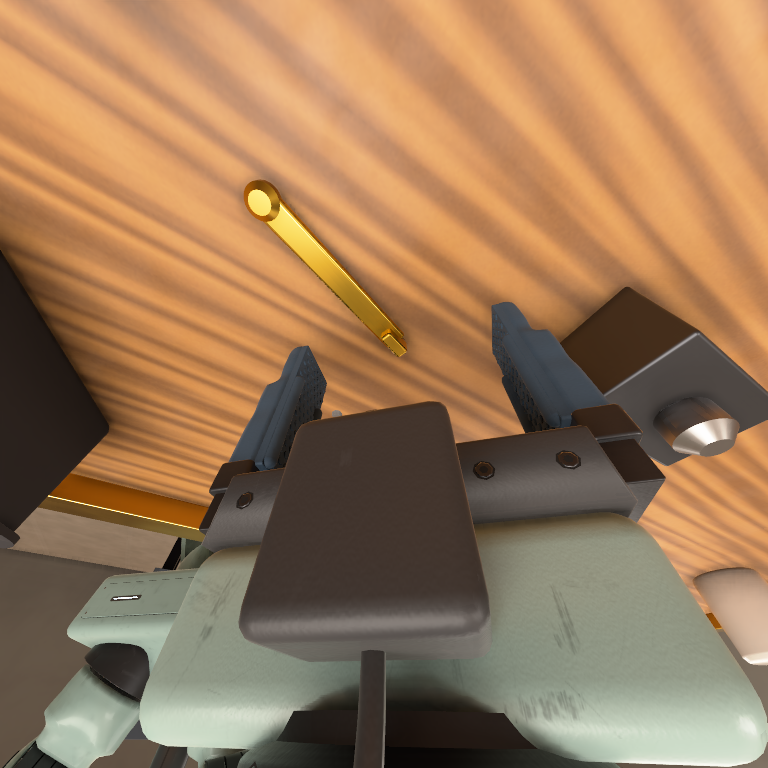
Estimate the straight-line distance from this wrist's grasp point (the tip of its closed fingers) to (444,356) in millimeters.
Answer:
45

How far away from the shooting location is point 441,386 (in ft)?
0.679

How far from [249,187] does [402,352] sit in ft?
0.355

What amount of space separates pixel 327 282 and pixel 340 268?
0.010 metres

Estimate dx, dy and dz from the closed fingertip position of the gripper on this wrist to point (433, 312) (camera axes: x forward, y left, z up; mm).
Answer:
(13, -20, 22)

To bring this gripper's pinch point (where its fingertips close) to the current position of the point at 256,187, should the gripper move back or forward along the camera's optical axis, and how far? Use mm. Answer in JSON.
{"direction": "back", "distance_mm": 31}

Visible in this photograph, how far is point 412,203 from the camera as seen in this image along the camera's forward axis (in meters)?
0.135

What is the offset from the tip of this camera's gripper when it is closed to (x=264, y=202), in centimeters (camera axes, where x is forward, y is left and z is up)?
(-2.8, 6.2, 6.1)

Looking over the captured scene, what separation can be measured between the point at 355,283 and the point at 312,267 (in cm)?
2.3

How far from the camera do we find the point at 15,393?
16.5 cm

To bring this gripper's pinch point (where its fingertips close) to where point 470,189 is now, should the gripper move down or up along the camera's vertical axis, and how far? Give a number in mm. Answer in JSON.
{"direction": "up", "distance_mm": 68}

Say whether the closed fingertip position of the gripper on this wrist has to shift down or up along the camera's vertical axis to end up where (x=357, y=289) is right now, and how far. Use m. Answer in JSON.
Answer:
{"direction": "up", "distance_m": 0.032}

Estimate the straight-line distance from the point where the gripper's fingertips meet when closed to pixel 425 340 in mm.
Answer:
32

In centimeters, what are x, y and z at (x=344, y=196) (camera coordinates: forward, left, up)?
(13.3, 1.8, 8.6)

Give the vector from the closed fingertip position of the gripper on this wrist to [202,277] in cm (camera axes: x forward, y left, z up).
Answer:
(0.2, 10.8, 3.9)

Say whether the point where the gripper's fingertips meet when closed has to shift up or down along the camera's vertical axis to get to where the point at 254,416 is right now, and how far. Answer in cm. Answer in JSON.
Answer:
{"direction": "down", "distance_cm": 3.3}

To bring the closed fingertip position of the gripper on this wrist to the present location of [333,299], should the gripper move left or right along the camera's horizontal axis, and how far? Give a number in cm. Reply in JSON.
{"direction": "left", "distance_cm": 3.8}

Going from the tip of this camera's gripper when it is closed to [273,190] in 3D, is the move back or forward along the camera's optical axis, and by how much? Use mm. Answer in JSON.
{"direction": "back", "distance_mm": 29}

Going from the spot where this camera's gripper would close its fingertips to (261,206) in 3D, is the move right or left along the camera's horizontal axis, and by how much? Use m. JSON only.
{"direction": "left", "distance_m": 0.064}

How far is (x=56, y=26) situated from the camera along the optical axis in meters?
0.102
